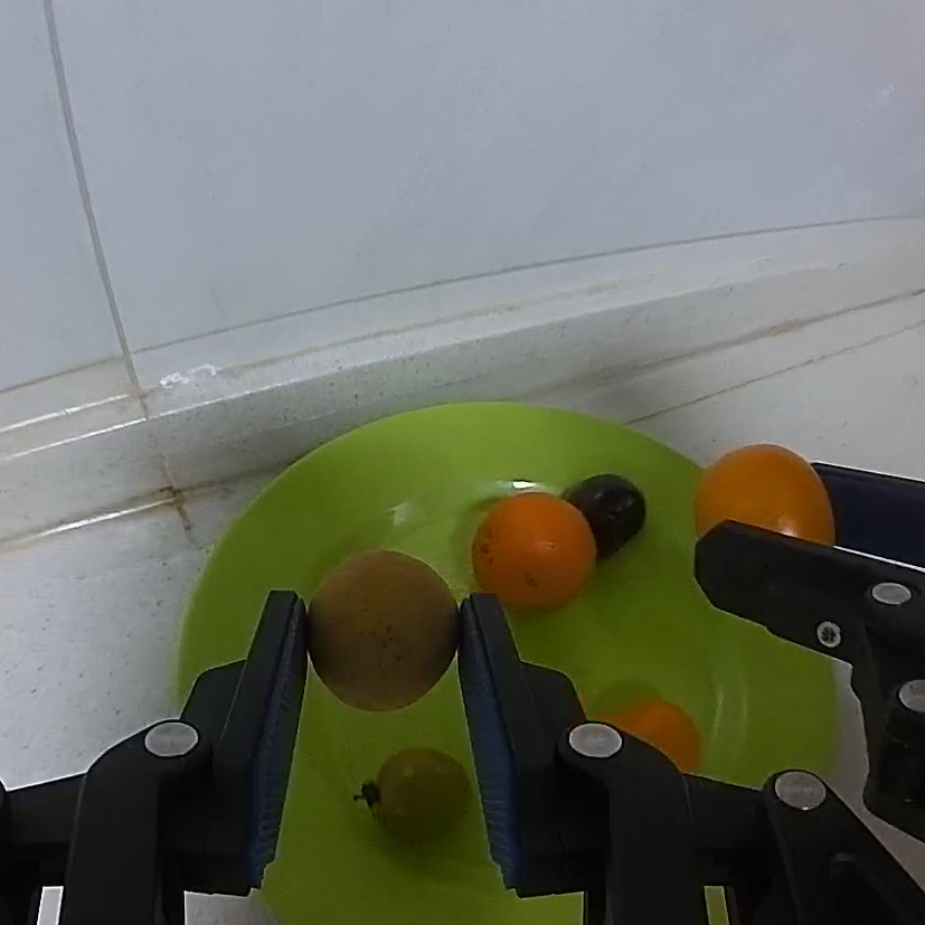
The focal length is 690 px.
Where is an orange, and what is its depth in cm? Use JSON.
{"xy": [535, 544], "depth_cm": 20.5}
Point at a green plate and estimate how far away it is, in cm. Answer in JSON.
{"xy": [430, 922], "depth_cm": 15.0}
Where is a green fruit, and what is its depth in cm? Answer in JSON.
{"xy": [417, 795], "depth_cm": 16.4}
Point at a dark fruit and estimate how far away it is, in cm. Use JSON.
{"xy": [610, 503], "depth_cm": 22.9}
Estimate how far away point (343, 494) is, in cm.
24.9
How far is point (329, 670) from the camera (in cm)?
10.9
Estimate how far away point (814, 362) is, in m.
0.335
